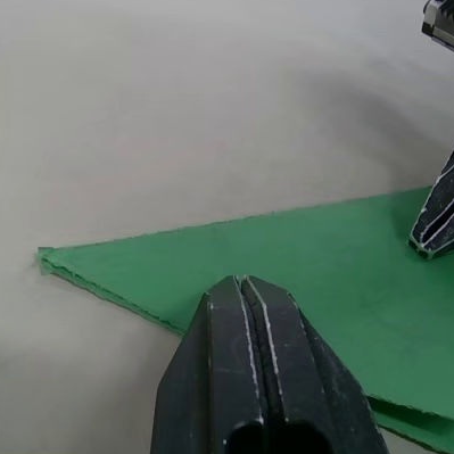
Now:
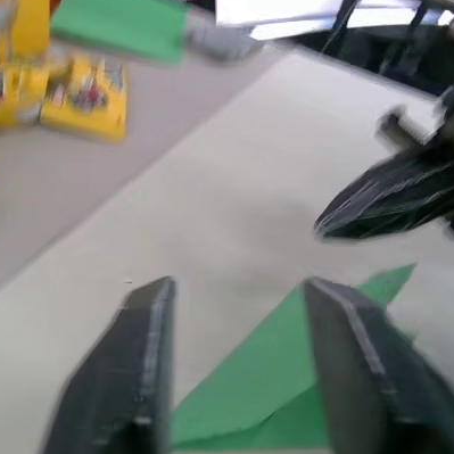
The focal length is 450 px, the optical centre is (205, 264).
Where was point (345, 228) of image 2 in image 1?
moved
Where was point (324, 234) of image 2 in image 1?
moved
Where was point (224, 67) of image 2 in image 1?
out of view
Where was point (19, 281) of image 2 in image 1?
out of view
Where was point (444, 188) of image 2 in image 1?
moved
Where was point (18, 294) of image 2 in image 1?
out of view
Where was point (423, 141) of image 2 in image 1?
moved
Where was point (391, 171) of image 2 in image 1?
moved
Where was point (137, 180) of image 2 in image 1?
out of view
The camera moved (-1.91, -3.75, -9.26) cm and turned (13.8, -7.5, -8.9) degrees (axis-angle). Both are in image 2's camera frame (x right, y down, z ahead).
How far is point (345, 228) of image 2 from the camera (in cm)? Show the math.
Match in image 1: it moved, so can't triangulate
Depth ≈ 18.8 cm
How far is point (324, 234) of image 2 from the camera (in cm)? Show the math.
Match in image 1: it moved, so can't triangulate
Depth ≈ 19.0 cm
